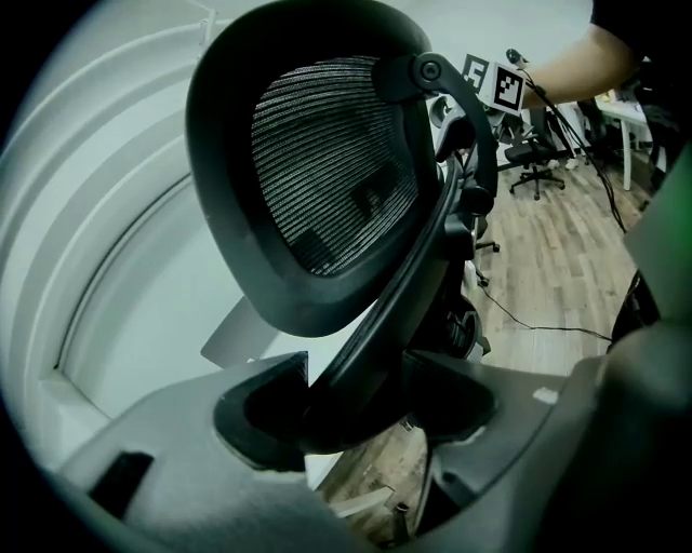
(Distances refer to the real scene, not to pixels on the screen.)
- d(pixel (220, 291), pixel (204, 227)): 15 inches
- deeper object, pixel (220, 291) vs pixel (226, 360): pixel (220, 291)
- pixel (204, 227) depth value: 29 inches
